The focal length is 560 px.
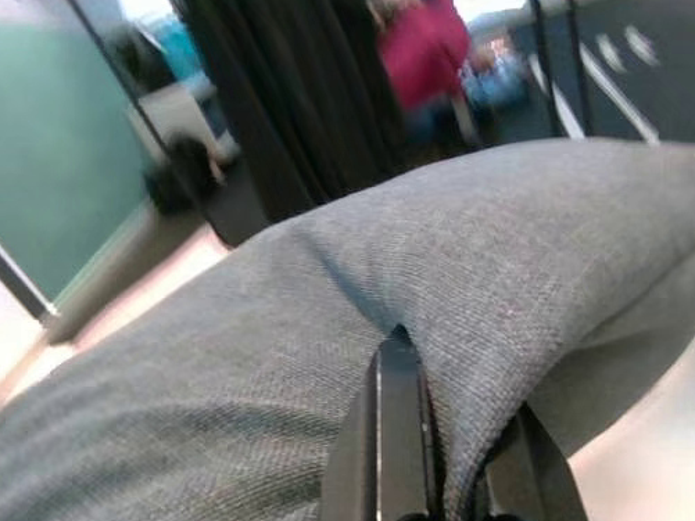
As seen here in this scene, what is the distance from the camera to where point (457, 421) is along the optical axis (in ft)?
0.250

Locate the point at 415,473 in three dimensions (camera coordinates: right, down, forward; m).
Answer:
(0.008, 0.026, 0.067)

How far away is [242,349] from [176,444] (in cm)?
2.8

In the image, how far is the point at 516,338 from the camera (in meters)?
0.080

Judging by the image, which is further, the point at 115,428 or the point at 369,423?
the point at 115,428

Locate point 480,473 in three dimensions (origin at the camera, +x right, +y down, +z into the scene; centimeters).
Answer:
(1.7, 2.7, 7.0)

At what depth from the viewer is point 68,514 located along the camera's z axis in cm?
10.2

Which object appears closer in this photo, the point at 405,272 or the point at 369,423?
the point at 369,423

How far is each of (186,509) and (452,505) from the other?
44mm

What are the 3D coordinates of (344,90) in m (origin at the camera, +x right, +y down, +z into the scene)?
(-0.005, -0.322, 1.073)

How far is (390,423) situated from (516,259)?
39 mm

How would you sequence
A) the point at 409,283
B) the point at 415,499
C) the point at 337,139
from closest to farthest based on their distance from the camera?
the point at 415,499 < the point at 409,283 < the point at 337,139

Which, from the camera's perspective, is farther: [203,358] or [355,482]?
[203,358]

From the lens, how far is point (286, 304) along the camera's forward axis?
0.138m

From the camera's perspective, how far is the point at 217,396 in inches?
4.38

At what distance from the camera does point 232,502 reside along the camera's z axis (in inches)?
3.50

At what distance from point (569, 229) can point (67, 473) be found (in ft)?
0.351

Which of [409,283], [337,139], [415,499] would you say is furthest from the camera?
[337,139]

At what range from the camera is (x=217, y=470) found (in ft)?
0.312

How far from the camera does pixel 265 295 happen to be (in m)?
0.145

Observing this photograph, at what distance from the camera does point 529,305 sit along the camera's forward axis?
0.279 ft

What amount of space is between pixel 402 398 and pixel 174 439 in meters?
0.050
